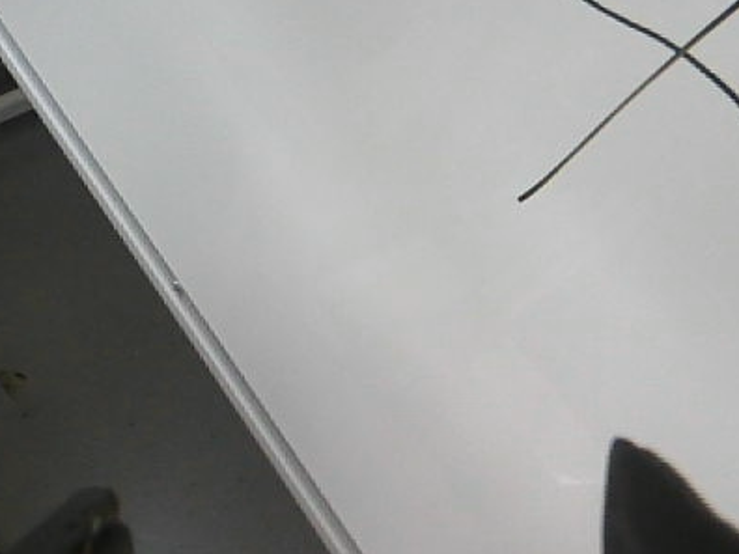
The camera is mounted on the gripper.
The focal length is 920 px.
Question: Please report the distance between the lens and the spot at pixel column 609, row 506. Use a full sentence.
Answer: From the look of it, the spot at pixel column 609, row 506 is 11.4 cm from the camera.

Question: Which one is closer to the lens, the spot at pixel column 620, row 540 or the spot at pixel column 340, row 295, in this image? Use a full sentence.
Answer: Comparing how far the spot at pixel column 620, row 540 and the spot at pixel column 340, row 295 are from the camera, the nearer is the spot at pixel column 620, row 540.

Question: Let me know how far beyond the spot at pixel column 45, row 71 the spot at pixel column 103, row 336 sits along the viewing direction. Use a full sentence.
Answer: The additional distance from the camera to the spot at pixel column 103, row 336, beyond the spot at pixel column 45, row 71, is 67.4 cm.

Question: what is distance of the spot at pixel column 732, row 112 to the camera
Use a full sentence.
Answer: The spot at pixel column 732, row 112 lies at roughly 32.2 cm from the camera.

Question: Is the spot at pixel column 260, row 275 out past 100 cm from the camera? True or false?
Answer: False.

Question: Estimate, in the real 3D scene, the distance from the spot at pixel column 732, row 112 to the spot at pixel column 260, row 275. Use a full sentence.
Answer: The direct distance between the spot at pixel column 732, row 112 and the spot at pixel column 260, row 275 works out to 24.3 cm.

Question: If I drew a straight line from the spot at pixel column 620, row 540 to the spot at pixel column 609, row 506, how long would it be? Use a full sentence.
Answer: The estimated distance from the spot at pixel column 609, row 506 to the spot at pixel column 620, row 540 is 0.5 cm.

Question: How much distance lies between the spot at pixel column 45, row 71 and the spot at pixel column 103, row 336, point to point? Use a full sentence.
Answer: The straight-line distance between the spot at pixel column 45, row 71 and the spot at pixel column 103, row 336 is 72.2 cm.

